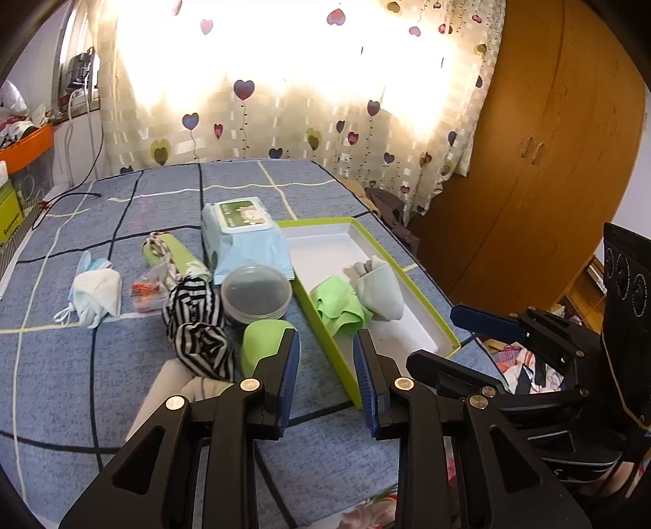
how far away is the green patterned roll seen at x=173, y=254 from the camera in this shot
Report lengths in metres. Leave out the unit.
0.275

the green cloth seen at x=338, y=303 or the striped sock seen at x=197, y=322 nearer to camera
striped sock

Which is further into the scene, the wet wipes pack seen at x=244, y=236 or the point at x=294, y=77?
point at x=294, y=77

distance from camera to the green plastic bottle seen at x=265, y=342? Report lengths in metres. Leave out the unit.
0.199

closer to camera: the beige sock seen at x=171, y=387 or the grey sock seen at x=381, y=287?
beige sock

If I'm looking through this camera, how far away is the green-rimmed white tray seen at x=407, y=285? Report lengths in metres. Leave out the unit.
0.347

